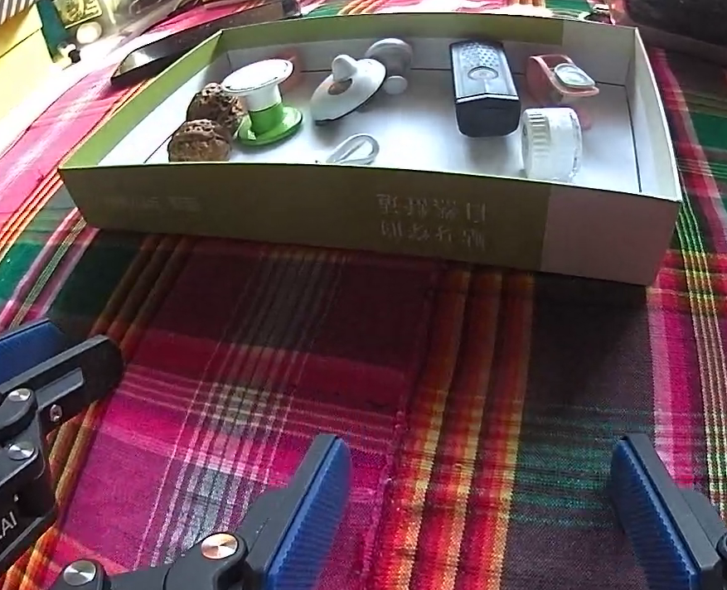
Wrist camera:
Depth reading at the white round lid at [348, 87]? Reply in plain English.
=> Judging by eye, the white round lid at [348, 87] is 21.7 centimetres from the camera.
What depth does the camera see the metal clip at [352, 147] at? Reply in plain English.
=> The distance between the lens and the metal clip at [352, 147] is 21.5 centimetres.
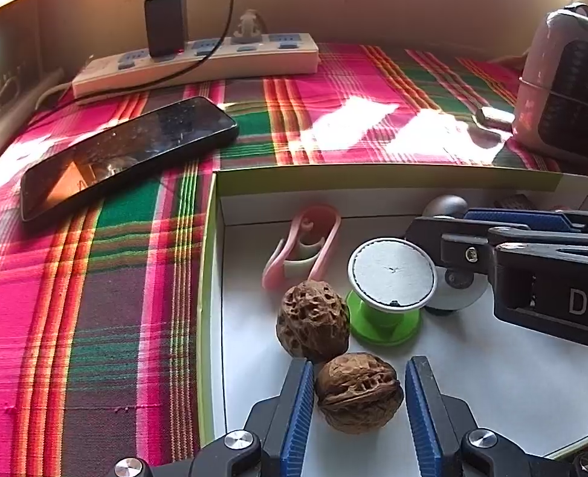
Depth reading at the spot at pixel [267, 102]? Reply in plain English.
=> Judging by eye, the spot at pixel [267, 102] is 29.3 centimetres from the camera.
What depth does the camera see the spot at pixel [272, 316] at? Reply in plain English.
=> The distance between the lens and the spot at pixel [272, 316] is 15.3 centimetres.
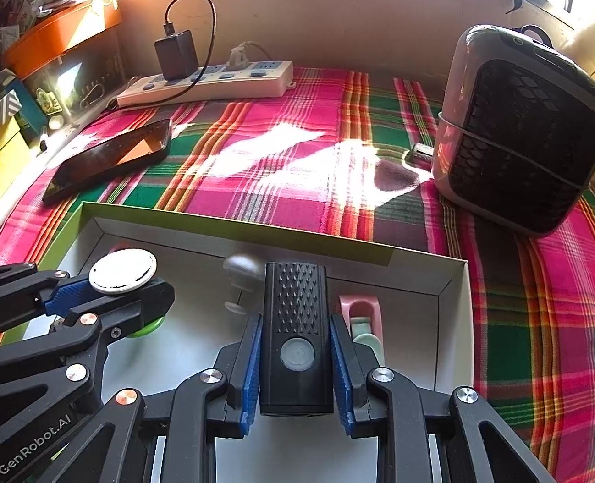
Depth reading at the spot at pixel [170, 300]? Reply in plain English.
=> Judging by eye, the spot at pixel [170, 300] is 12.0 centimetres from the camera.
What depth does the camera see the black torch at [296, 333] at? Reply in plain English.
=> The distance between the lens and the black torch at [296, 333] is 10.3 centimetres.
